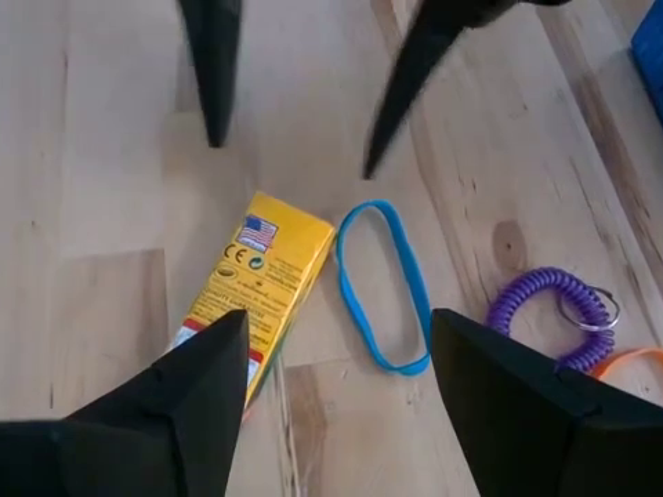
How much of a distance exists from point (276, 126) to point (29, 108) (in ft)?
0.388

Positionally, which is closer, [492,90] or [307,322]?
[307,322]

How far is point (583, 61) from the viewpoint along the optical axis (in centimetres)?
26.2

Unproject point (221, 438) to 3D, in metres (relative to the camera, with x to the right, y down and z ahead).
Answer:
(-0.020, 0.034, 0.079)

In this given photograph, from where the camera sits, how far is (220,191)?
20.2 centimetres

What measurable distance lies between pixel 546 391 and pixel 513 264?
150 mm

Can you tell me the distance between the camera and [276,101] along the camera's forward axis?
0.224m

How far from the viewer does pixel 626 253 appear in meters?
0.219

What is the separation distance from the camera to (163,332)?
0.175 meters

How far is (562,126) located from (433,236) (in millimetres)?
102

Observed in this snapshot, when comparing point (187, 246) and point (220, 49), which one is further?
point (187, 246)

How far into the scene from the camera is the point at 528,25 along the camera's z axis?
267 millimetres

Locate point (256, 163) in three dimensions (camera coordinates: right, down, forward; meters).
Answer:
(-0.036, -0.040, 0.209)

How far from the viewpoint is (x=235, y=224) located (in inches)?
7.74

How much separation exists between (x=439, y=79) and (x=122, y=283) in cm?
18.9

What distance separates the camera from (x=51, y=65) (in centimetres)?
21.4

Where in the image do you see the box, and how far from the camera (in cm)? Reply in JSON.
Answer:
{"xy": [249, 289], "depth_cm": 17.3}
